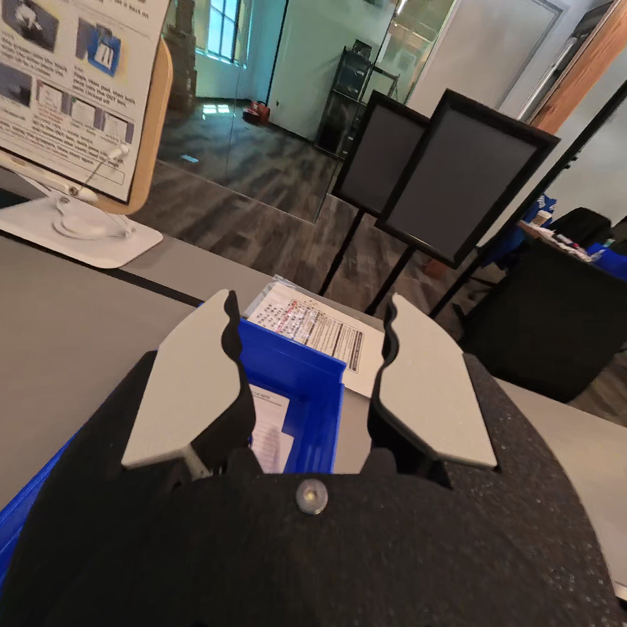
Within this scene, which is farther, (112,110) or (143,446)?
(112,110)

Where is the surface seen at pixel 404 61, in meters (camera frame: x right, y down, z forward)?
(1.282, -3.559, 3.721)

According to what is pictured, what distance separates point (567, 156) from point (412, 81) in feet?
11.29

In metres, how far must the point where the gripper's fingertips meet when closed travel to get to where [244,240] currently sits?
2.12

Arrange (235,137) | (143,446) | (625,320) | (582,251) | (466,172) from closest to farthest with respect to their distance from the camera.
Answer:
(143,446), (466,172), (625,320), (582,251), (235,137)

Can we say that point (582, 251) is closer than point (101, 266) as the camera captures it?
No

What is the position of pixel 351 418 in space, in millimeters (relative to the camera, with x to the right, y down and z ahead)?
(61, 168, 421)

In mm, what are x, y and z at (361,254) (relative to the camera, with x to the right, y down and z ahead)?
(500, -611, 2713)

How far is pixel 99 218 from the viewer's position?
0.53 metres

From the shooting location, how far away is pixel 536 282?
780 mm

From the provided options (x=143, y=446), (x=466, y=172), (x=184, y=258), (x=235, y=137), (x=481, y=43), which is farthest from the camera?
(x=235, y=137)

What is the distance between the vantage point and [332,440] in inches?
10.92

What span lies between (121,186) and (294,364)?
344 mm

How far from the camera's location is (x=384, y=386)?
2.98 inches

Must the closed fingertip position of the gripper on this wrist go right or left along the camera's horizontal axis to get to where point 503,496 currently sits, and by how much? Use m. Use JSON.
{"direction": "right", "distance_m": 0.039}

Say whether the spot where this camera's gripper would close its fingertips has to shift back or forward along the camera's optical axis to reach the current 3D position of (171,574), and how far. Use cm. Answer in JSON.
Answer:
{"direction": "back", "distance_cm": 10.3}

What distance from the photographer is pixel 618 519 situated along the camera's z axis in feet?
1.64

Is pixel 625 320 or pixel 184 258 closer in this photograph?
pixel 184 258

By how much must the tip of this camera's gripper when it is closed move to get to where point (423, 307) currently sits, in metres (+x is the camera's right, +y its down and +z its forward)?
(0.980, -0.044, 2.201)

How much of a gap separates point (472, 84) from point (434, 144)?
358.9 cm

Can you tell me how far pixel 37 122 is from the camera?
34.5cm

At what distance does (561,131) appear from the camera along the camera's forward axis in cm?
314.3

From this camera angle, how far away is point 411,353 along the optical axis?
0.09 metres

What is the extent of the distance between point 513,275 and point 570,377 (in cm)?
42.5

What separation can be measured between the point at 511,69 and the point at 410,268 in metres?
2.41

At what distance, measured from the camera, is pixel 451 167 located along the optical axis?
0.60 meters

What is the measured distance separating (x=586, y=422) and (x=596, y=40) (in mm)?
2627
